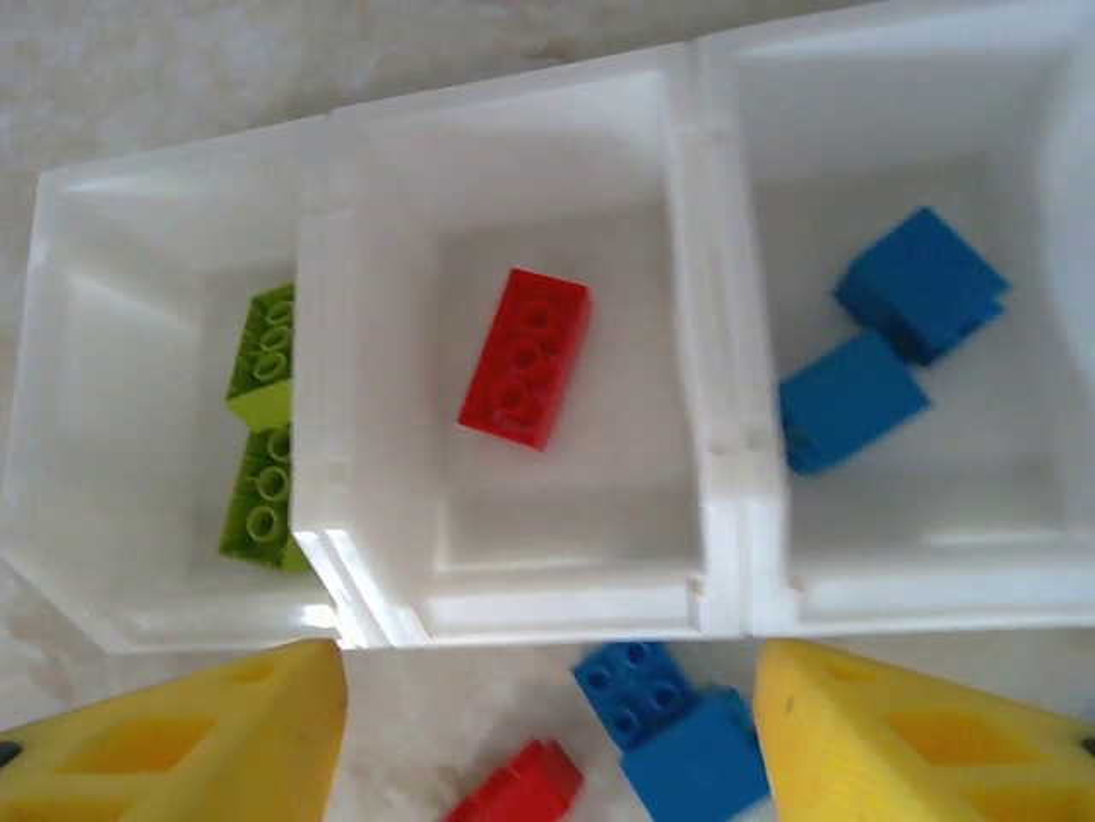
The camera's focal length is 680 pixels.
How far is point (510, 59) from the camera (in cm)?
31.0
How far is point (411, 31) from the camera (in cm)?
32.5
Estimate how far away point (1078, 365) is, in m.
0.21
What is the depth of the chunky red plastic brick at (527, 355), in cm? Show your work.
Actual span ~ 6.3 cm
Edge pixels: (501, 436), (553, 278)
Apparent span = sqrt((553 - 501)**2 + (436 - 278)**2) = 166 px
Depth = focal length * actual span / apparent span = 680 * 6.3 / 166 = 25.8 cm
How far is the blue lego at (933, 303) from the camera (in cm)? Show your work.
Actual span ~ 4.2 cm
Edge pixels: (873, 245), (967, 336)
Apparent span = sqrt((967 - 873)**2 + (336 - 245)**2) = 131 px
Depth = focal length * actual span / apparent span = 680 * 4.2 / 131 = 21.8 cm
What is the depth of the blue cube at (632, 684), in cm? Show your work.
Actual span ~ 3.2 cm
Edge pixels: (606, 644), (662, 728)
Apparent span = sqrt((662 - 606)**2 + (728 - 644)**2) = 101 px
Depth = focal length * actual span / apparent span = 680 * 3.2 / 101 = 21.5 cm
